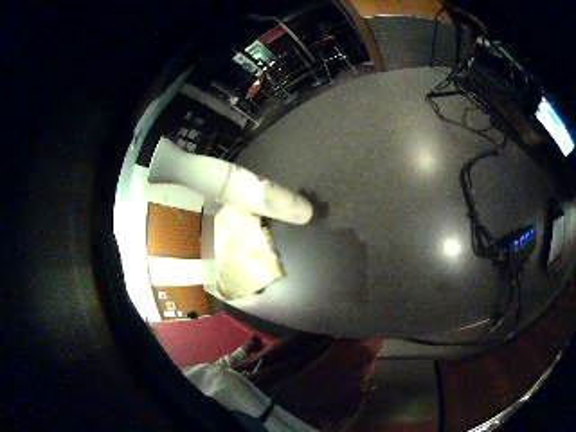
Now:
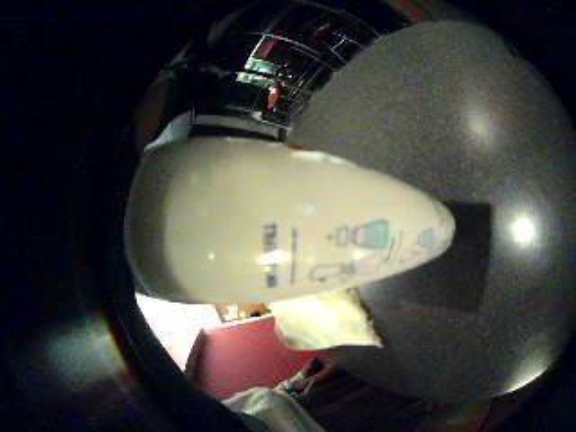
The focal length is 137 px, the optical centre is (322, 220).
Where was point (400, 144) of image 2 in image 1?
[305, 166]
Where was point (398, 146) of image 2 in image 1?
[304, 167]
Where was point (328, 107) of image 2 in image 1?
[284, 130]
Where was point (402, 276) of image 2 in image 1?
[293, 229]
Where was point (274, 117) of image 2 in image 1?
[246, 108]
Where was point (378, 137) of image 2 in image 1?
[298, 160]
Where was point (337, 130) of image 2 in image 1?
[282, 149]
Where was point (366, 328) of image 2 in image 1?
[274, 265]
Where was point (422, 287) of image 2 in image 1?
[300, 233]
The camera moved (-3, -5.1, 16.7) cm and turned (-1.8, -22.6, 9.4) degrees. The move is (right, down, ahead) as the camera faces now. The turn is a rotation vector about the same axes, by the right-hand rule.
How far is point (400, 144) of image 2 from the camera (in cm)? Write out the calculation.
In image 1: (305, 166)
Lens distortion: too large to triangulate
Estimated depth ≈ 12.7 cm
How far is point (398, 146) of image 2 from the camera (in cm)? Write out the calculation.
In image 1: (304, 167)
Lens distortion: too large to triangulate
Estimated depth ≈ 12.9 cm
